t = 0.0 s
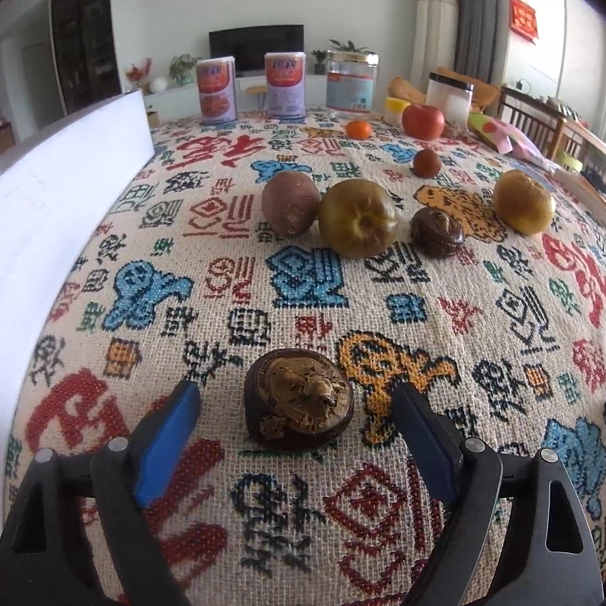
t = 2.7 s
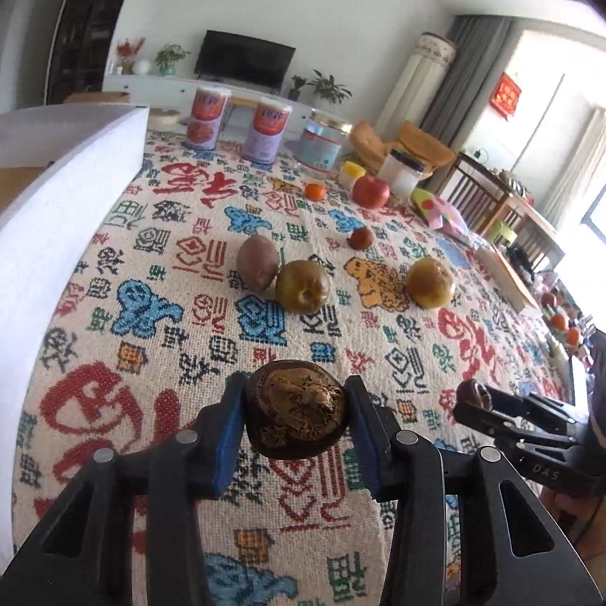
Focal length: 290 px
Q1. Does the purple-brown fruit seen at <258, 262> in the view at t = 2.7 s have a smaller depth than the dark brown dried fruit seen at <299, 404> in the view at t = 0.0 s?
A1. No.

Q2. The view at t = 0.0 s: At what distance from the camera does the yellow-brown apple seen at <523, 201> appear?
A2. 180 millimeters.

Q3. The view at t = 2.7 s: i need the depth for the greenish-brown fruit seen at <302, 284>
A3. 241 millimeters.

